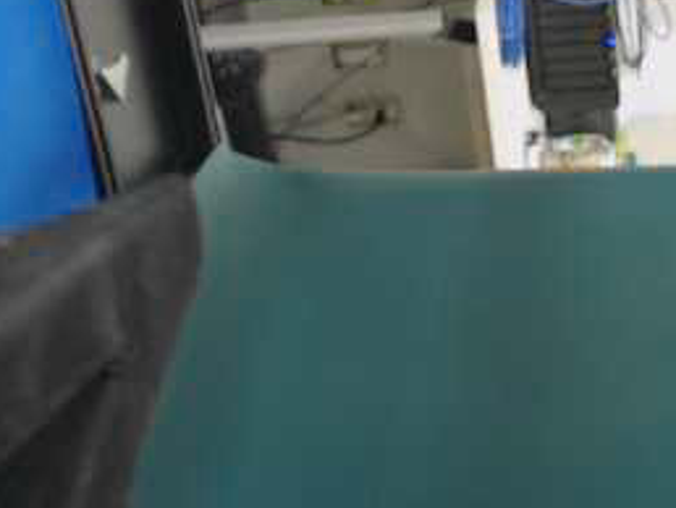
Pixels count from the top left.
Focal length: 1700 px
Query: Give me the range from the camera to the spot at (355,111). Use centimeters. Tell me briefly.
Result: Somewhere near 298 centimeters.
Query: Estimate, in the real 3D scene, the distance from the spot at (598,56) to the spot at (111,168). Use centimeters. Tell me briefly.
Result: Straight line: 163 centimeters.
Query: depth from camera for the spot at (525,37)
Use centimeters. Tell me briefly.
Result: Estimated at 242 centimeters.
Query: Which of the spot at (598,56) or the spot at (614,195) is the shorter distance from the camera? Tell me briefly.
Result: the spot at (614,195)
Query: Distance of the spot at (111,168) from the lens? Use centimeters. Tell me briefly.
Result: About 84 centimeters.
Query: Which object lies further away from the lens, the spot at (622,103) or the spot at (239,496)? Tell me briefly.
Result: It's the spot at (622,103).
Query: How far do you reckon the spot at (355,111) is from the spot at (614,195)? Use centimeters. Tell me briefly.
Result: approx 206 centimeters
